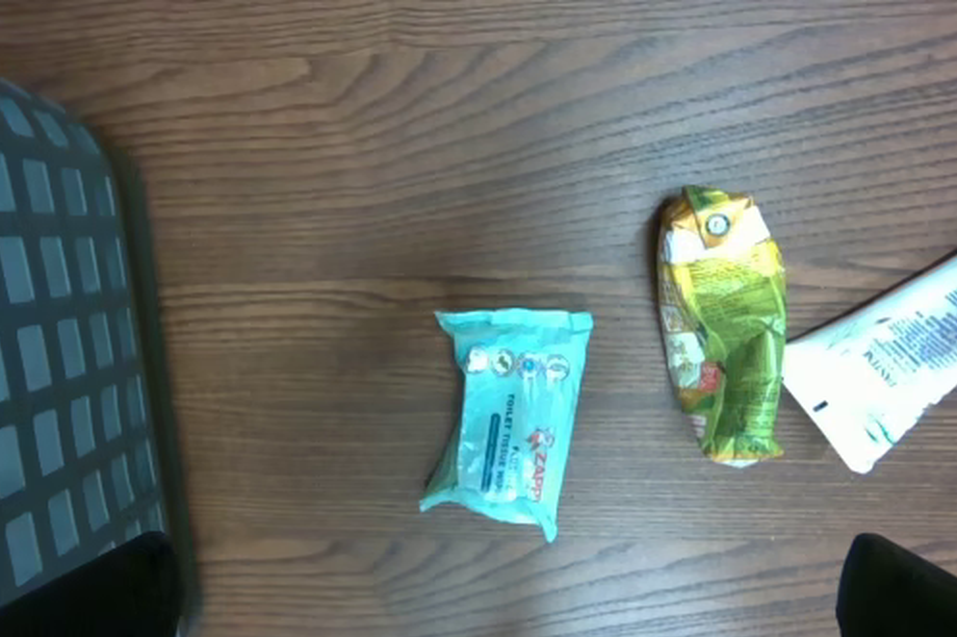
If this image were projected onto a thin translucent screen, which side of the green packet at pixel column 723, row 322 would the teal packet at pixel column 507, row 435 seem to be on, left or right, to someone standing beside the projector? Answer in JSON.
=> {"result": "left"}
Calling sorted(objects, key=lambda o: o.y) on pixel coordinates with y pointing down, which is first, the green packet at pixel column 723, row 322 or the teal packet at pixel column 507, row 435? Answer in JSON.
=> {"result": "the green packet"}
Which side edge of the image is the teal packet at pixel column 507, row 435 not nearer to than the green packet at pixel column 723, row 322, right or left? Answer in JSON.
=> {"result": "right"}
